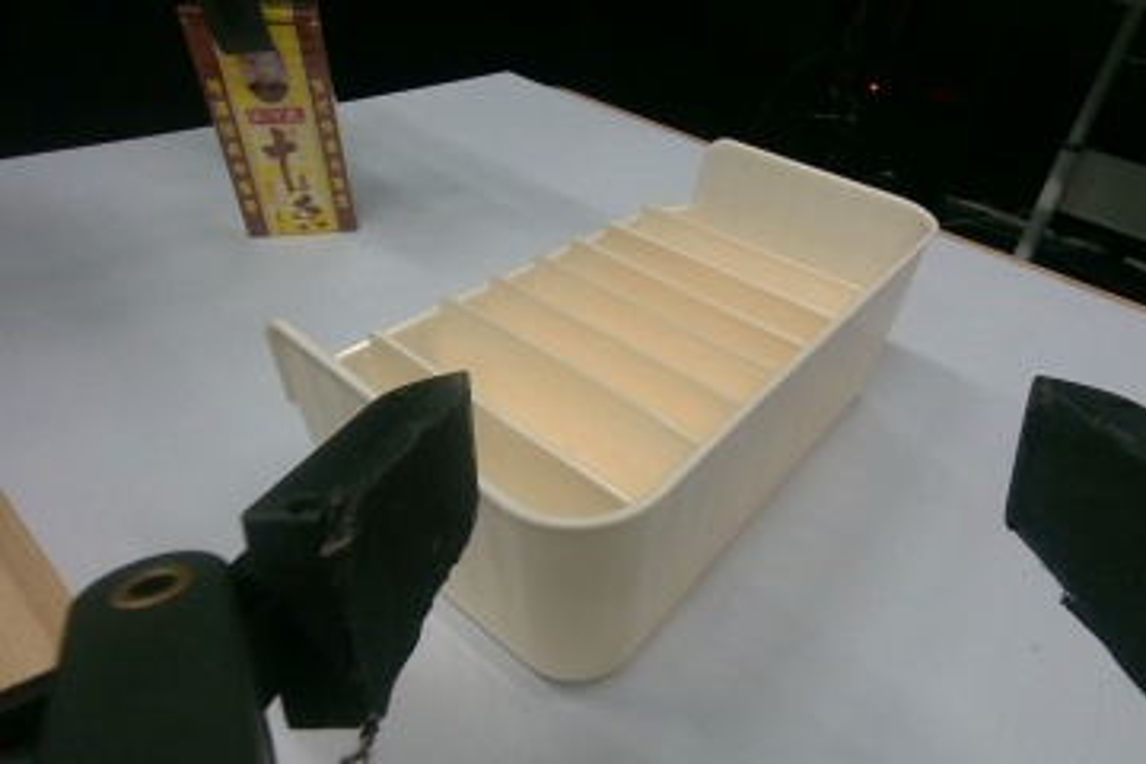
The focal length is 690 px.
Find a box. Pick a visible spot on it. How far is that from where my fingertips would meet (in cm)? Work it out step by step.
Where the fingertips would meet: at (728, 421), depth ≈ 11.2 cm
Box: at (265, 81), depth ≈ 35.4 cm
Forward = object depth − fingertip depth = 35.4 − 11.2 = 24.2 cm
Right of the fingertips ≈ -21.9 cm
Down from the fingertips ≈ -16.1 cm
Straight-line distance = √(forward² + right² + down²) = √(24.2² + (-21.9)² + (-16.1)²) = 36.4 cm
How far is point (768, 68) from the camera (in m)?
1.811
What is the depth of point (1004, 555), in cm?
27.3
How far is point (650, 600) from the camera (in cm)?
19.5
